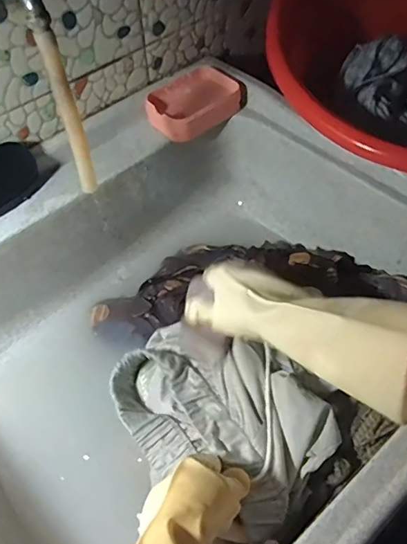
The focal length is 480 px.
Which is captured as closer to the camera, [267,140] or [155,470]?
[155,470]

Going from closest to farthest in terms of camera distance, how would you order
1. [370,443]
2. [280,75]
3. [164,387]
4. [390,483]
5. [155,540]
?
[155,540] → [390,483] → [370,443] → [164,387] → [280,75]

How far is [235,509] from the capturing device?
16.07 inches

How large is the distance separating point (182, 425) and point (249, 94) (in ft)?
1.497

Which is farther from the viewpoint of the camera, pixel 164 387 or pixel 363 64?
pixel 363 64

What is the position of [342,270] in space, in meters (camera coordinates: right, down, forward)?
(0.183, -0.002, 0.638)

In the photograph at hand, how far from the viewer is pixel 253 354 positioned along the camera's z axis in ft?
1.861

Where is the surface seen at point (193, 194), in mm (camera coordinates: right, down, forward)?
(-15, -118, 743)

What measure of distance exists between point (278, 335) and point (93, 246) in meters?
0.310

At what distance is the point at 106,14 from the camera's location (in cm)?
58.6

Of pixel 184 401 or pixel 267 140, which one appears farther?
pixel 267 140

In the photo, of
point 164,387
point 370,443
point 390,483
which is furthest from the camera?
point 164,387

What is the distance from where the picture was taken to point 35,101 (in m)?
0.589

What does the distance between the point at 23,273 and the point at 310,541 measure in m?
0.453

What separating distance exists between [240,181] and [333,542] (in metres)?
0.529

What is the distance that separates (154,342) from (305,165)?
31.2cm

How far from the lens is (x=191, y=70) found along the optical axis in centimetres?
69.8

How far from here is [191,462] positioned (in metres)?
0.424

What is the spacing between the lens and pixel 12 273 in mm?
601

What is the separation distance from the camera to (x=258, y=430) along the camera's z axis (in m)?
0.500

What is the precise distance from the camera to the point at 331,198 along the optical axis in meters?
0.647

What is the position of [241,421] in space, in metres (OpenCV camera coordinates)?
(0.042, 0.163, 0.520)

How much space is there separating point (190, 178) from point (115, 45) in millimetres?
204
